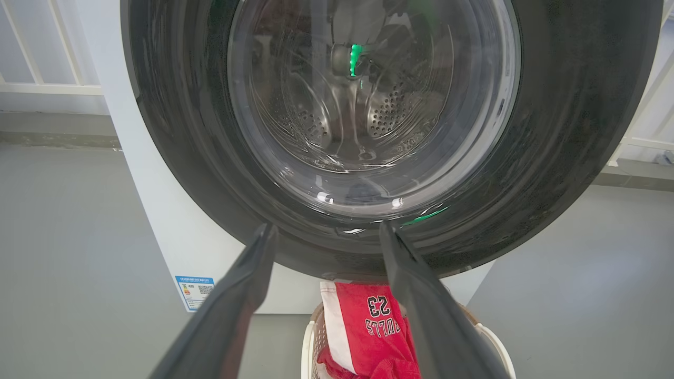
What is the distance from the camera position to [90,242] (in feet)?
1.962

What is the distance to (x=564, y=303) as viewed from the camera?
59.7cm

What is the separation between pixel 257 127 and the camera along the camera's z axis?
1.026 ft

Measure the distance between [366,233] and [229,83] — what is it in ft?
0.803

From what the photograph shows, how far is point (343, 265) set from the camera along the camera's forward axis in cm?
34.9

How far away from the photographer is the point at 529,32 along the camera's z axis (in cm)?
23.4

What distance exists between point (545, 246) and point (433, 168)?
69.0 centimetres

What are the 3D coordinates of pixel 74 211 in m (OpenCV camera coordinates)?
(-0.699, 0.075, 0.667)

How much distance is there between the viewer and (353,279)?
0.351 metres

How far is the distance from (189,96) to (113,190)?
2.373 ft

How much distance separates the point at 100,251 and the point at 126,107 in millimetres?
515

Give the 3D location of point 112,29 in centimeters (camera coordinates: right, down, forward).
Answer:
(-20.1, -14.1, 22.3)

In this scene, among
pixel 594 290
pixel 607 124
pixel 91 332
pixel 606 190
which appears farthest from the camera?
pixel 606 190

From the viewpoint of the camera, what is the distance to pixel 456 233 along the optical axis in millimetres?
333

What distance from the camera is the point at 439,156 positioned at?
1.120ft

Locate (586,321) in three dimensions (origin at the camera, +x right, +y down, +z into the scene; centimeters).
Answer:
(58.0, 31.6, 55.9)

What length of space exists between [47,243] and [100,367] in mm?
378

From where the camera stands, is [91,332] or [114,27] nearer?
[114,27]

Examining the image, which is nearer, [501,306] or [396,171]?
[396,171]

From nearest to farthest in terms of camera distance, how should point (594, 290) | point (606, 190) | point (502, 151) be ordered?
point (502, 151), point (594, 290), point (606, 190)

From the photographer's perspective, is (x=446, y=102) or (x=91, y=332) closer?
(x=446, y=102)

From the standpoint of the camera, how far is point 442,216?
13.28 inches

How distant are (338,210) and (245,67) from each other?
0.204 m
